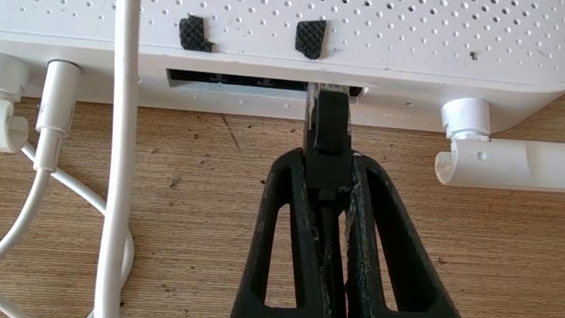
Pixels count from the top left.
As far as I can tell, point [479, 61] is 5.5 inches from the camera.
Point [488, 284] lies at roughly 6.1 inches from the camera.
The camera is separated from point [426, 96] by 5.8 inches.
The depth of point [517, 202] minus the depth of point [517, 59] comes out to 1.0 inches.
The picture puts point [52, 168] at a depth of 5.4 inches.
The camera is separated from point [561, 176] by 5.5 inches.
Measured point to point, point [517, 59] and point [488, 284] are 2.9 inches apart.
The straight-line distance between point [52, 168] and point [426, 96] is 4.5 inches.
